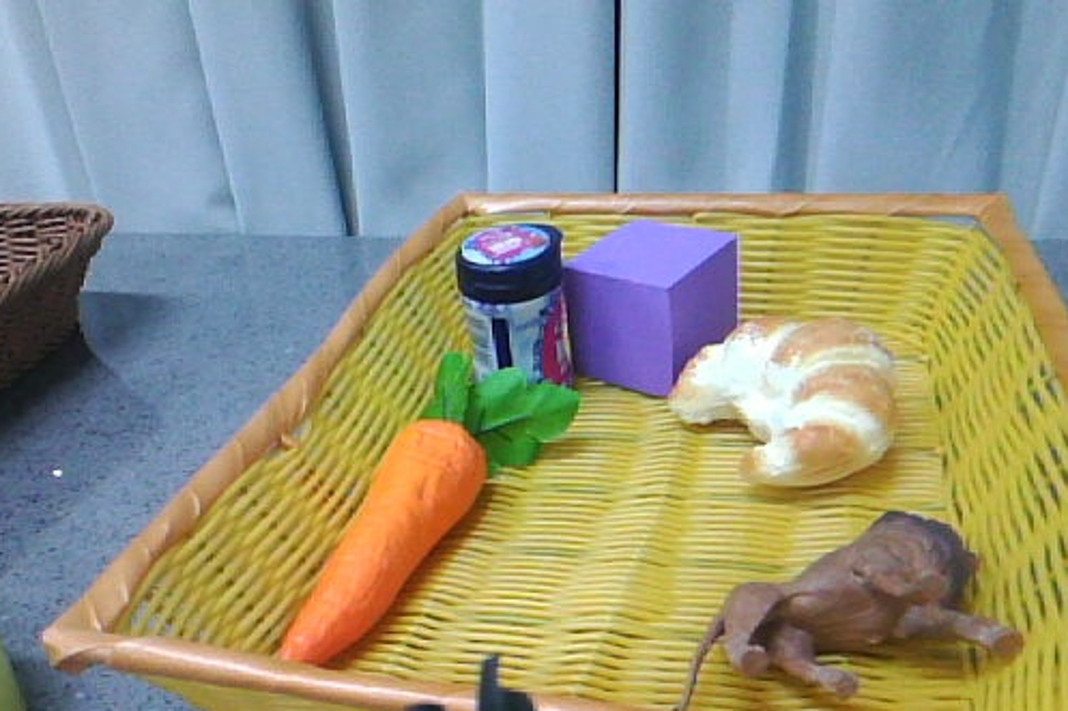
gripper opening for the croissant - 0.097m
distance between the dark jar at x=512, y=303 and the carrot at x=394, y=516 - 0.130m
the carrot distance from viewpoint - 0.391m
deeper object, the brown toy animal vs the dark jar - the dark jar
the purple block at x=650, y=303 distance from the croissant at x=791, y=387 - 0.080m
